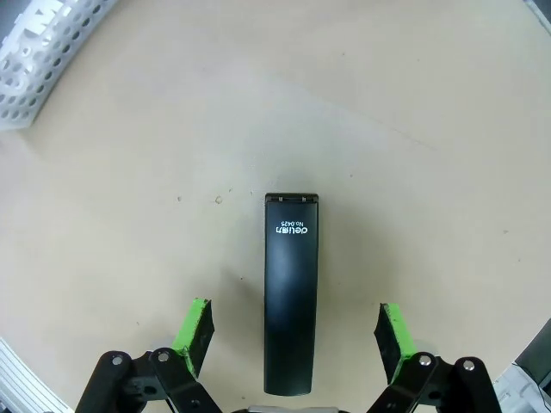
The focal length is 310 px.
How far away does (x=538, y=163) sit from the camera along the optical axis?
7.12 inches

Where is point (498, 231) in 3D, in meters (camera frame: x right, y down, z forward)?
(0.166, 0.014, 0.191)

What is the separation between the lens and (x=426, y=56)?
0.174 metres

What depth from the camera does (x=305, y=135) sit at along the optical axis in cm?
18.6

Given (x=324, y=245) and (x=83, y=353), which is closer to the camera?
(x=324, y=245)

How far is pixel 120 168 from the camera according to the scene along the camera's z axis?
0.194 meters

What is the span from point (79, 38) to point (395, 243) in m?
0.271

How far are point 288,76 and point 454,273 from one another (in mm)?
177

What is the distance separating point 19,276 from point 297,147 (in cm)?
27.1

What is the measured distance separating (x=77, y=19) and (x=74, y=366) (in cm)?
29.7

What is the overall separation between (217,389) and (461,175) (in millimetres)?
244

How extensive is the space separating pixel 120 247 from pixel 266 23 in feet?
0.598

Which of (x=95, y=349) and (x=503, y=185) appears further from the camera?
(x=95, y=349)

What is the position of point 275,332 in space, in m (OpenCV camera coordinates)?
(0.000, 0.064, 0.160)

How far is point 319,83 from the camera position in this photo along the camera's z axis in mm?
181

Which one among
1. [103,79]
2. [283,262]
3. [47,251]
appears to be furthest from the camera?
[47,251]

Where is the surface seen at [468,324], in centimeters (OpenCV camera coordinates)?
(15.4, 8.9, 20.4)

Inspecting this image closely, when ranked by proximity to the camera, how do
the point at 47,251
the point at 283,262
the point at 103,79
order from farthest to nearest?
the point at 47,251, the point at 103,79, the point at 283,262

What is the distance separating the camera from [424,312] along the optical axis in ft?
0.665

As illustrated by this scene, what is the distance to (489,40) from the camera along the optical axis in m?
0.168

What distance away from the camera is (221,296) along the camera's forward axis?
0.675 ft

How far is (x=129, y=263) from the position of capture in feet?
0.673
